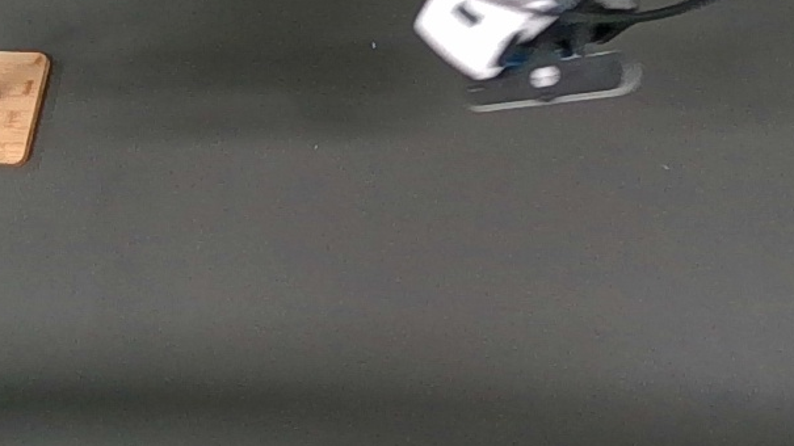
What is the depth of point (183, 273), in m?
1.056
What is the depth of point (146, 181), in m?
1.100
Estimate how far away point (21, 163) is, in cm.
110.9
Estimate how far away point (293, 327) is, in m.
1.027
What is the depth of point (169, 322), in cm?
103.4
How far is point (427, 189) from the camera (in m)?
1.080
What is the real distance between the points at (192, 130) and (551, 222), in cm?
47.8
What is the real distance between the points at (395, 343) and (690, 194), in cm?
40.6
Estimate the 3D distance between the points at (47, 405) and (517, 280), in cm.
57.2
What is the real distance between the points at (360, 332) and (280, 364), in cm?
10.1
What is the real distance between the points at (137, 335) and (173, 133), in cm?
25.9
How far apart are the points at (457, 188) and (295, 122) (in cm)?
22.9
